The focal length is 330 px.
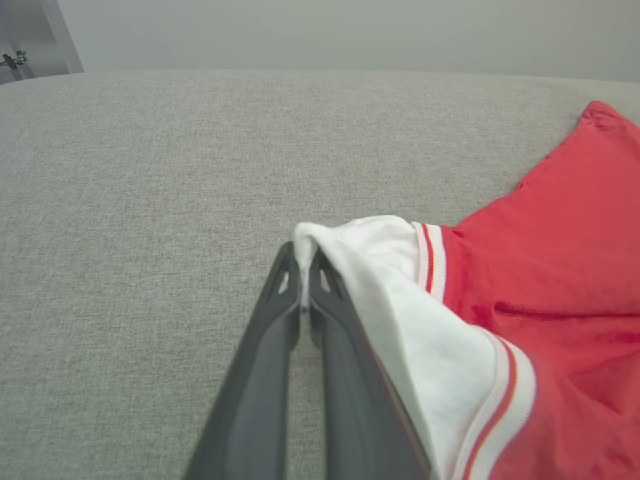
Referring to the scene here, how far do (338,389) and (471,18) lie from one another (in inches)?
27.38

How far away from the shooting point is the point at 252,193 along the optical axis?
0.725ft

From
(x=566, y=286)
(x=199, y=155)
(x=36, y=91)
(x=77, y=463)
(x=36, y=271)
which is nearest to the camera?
(x=77, y=463)

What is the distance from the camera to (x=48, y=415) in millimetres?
133

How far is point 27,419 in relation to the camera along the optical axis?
13.1 centimetres

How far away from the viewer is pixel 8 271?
0.168 m

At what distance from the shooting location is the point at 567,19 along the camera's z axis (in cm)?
57.6

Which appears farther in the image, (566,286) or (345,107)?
(345,107)

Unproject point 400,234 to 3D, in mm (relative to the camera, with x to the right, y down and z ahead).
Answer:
(45, -3, 188)

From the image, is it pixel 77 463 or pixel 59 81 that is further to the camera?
pixel 59 81

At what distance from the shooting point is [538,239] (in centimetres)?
21.7

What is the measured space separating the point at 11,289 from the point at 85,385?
77mm

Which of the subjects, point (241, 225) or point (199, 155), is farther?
point (199, 155)

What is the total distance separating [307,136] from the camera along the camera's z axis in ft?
0.886

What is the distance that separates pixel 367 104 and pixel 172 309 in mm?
259

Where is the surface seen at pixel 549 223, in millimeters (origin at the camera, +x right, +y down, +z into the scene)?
(154, -12, 228)

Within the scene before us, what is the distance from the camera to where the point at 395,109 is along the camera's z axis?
31.4 centimetres

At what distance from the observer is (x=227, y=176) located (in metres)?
0.230

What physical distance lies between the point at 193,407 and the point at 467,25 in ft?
2.285

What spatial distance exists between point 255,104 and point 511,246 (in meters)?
0.241

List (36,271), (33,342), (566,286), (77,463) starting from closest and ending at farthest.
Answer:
(77,463) < (33,342) < (36,271) < (566,286)

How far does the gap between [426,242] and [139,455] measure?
0.173m

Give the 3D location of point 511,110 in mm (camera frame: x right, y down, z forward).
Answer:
(195, -133, 340)
